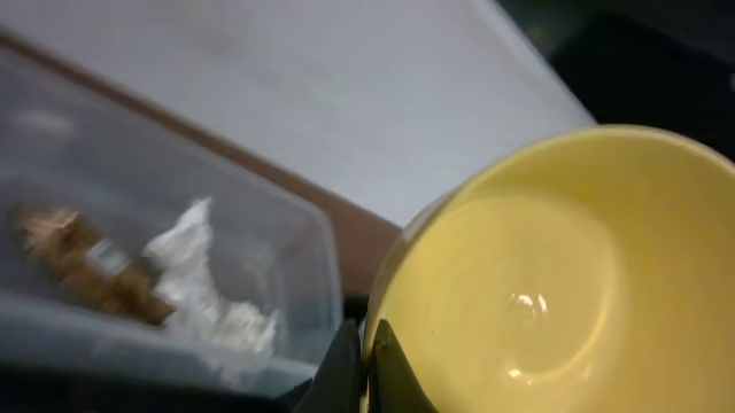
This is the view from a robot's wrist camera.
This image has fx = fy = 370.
the camera and the yellow bowl at 551,286 less than 0.08 metres apart? True or false? Answer: false
Could you tell me how far apart the yellow bowl at 551,286 and pixel 616,329 really are (m)? Answer: 0.031 metres
Does pixel 18,115 lie beyond 0.7 metres of the camera? True or false? Answer: false
Which one is more in the foreground, pixel 616,329 or pixel 555,127? Answer: pixel 616,329
Range to pixel 84,189 (m)? Answer: 0.353 metres
Along the viewing direction, how far away is pixel 357,130 (m)? Answer: 0.600 metres
Estimate depth: pixel 414,204. Use m. Answer: 0.737 metres
What's the camera's distance to pixel 108,378 (m)? Answer: 0.246 metres
